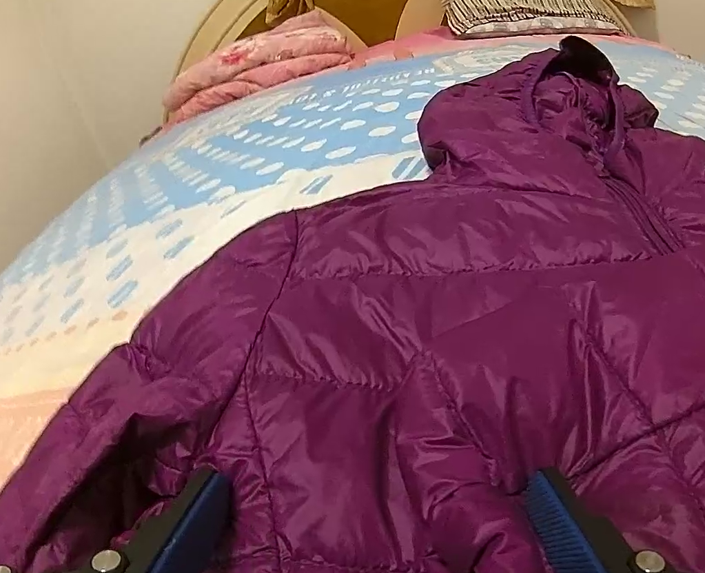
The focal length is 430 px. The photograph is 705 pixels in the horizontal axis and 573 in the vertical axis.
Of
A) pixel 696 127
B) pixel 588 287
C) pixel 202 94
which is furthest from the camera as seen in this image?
pixel 202 94

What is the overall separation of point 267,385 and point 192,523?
0.057m

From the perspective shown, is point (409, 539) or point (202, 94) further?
point (202, 94)

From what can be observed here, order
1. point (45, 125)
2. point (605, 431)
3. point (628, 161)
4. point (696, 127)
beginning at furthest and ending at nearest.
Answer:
point (45, 125), point (696, 127), point (628, 161), point (605, 431)

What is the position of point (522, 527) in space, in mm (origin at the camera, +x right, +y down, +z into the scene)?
(39, 54, 80)

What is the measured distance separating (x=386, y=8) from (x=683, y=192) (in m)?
1.472

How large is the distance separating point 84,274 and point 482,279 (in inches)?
16.58

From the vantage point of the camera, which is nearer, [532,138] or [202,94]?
[532,138]

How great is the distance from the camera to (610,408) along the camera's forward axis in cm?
10.1

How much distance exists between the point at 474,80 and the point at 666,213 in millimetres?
232

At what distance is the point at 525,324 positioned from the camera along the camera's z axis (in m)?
0.130

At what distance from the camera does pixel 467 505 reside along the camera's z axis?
0.087 meters

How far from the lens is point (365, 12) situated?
1.320 m

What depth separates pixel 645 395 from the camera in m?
0.099

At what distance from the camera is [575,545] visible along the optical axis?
0.065 meters

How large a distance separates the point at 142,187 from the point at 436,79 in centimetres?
51.1

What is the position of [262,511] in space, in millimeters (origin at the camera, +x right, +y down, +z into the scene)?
(-24, 57, 98)

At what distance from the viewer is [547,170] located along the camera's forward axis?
20.5 centimetres

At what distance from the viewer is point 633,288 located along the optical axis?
0.436ft

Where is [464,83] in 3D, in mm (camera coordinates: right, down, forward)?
(95, -184, 341)

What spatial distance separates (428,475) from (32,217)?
196.4 cm

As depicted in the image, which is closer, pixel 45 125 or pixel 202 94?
pixel 202 94

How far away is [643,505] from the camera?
0.076 metres
